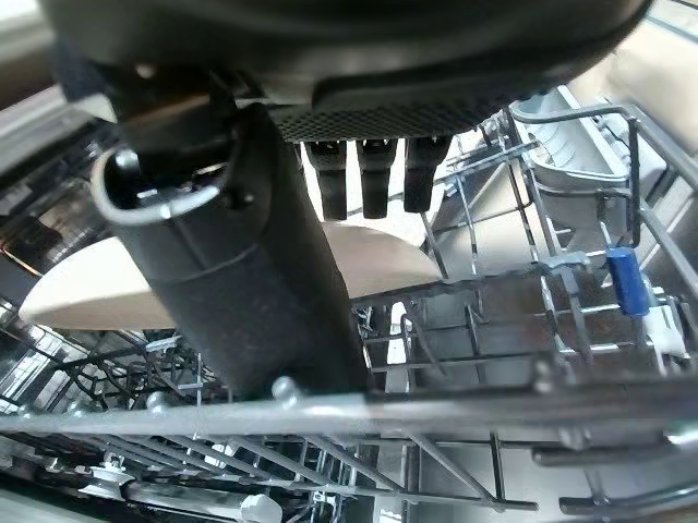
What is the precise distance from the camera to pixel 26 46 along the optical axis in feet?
0.527

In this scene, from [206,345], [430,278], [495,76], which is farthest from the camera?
[430,278]

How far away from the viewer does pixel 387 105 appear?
62mm

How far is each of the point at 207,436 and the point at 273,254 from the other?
0.241 feet

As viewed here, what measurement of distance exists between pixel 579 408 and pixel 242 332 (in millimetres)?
67

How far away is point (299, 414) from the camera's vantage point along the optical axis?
76mm

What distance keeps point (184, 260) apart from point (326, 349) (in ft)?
0.140

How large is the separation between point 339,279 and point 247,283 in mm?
30

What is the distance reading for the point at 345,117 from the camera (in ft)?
0.221

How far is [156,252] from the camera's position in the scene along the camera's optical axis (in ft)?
0.200

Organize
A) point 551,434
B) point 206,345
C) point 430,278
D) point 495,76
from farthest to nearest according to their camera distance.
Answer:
point 551,434 > point 430,278 > point 206,345 > point 495,76

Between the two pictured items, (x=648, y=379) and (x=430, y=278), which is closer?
(x=648, y=379)

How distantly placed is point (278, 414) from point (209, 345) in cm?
2.3

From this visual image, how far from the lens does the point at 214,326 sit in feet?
0.245

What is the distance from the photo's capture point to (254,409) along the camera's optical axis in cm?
8.1

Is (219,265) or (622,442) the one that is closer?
(219,265)

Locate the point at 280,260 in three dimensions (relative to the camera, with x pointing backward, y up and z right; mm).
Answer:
(-71, 2, -15)

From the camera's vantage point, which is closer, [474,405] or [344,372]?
[474,405]

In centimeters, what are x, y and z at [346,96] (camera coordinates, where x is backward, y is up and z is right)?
(-5.9, 3.1, 0.0)

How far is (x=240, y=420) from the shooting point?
3.34 inches

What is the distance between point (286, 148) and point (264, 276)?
2.7cm

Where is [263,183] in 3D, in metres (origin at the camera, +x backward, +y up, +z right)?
(-0.062, 0.017, -0.016)

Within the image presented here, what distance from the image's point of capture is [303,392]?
0.079 m
